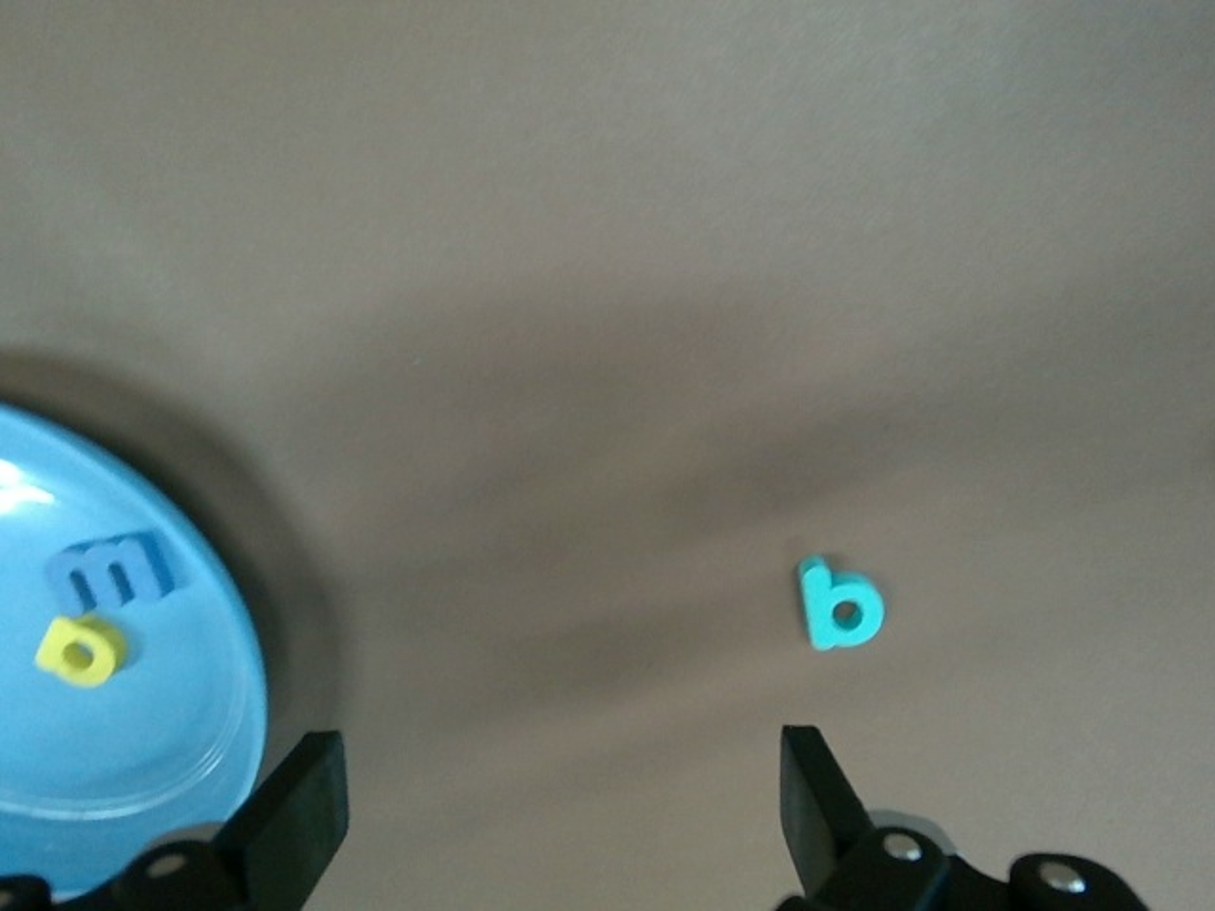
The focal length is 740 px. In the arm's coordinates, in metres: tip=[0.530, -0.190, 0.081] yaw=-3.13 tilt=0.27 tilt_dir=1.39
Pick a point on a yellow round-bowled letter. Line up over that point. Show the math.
Yellow round-bowled letter: at (80, 650)
Going straight down, the gripper lands at: (595, 560)
Gap right in the image ≈ -0.182 m
Gap up in the image ≈ -0.032 m
Image right, in the arm's axes = (cos(yaw), sin(yaw)) = (cos(-3.13), sin(-3.13)) = (-1.000, -0.012)
Image up, in the arm's axes = (-sin(yaw), cos(yaw)) = (0.012, -1.000)
Move = gap right * image right + gap up * image up = -0.182 * (-1.000, -0.012) + (-0.032) * (0.012, -1.000) = (0.182, 0.034) m
New position = tip + move = (0.530, -0.190) + (0.182, 0.034) = (0.712, -0.156) m
Distance to move = sqrt(0.182^2 + 0.034^2) = 0.185 m
Lined up before moving (within 0.02 m)? 0.185 >= 0.02, so no
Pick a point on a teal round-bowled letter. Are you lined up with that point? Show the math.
Teal round-bowled letter: at (840, 608)
Going straight down, the gripper lands at: (595, 560)
Gap right in the image ≈ 0.083 m
Gap up in the image ≈ -0.019 m
Image right, in the arm's axes = (cos(yaw), sin(yaw)) = (cos(-3.13), sin(-3.13)) = (-1.000, -0.012)
Image up, in the arm's axes = (-sin(yaw), cos(yaw)) = (0.012, -1.000)
Move = gap right * image right + gap up * image up = 0.083 * (-1.000, -0.012) + (-0.019) * (0.012, -1.000) = (-0.083, 0.018) m
New position = tip + move = (0.530, -0.190) + (-0.083, 0.018) = (0.447, -0.172) m
Distance to move = sqrt((-0.083)^2 + 0.018^2) = 0.085 m
Lined up (within 0.02 m)? 0.085 >= 0.02, so no
